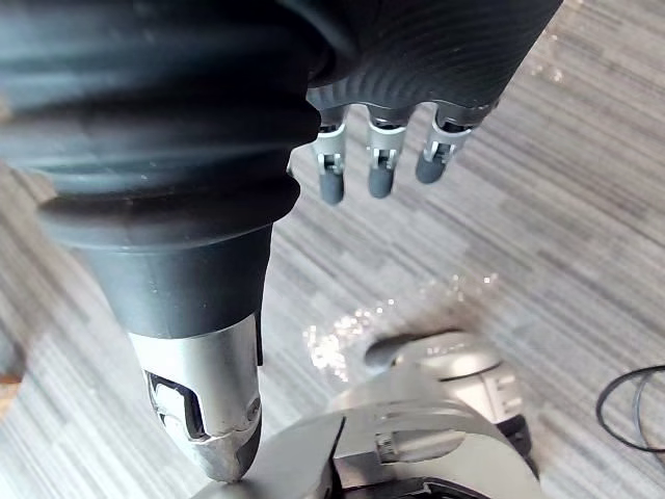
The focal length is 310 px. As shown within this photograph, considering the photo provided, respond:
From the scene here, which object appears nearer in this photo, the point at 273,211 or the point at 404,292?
the point at 273,211

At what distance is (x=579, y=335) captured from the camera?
0.497 m

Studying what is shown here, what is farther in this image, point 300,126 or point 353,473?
point 353,473

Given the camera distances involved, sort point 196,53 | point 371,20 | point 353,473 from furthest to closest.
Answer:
point 353,473, point 371,20, point 196,53

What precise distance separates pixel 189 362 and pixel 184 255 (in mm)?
23

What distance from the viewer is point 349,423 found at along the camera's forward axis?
5.26 inches

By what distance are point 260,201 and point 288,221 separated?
62.4 cm

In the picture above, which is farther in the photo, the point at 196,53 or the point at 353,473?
the point at 353,473

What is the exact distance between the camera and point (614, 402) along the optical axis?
1.545 ft

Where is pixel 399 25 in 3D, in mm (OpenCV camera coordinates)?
(17, -54, 72)

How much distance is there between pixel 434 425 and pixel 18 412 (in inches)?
46.66

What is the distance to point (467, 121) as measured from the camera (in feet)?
0.422

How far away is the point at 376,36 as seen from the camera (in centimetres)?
7.3

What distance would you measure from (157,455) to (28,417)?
0.443 metres

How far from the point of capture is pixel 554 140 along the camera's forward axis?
54.0 centimetres

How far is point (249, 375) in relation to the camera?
0.072 meters

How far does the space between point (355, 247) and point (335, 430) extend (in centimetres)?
50.5

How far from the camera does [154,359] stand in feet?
0.214

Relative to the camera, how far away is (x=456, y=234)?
0.567 meters

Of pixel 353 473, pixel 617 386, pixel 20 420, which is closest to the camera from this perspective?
pixel 353 473

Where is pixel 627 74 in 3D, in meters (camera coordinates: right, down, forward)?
(0.516, -0.317, 0.519)

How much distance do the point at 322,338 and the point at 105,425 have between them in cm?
58.9

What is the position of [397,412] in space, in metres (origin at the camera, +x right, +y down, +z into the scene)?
(0.035, 0.071, 0.148)
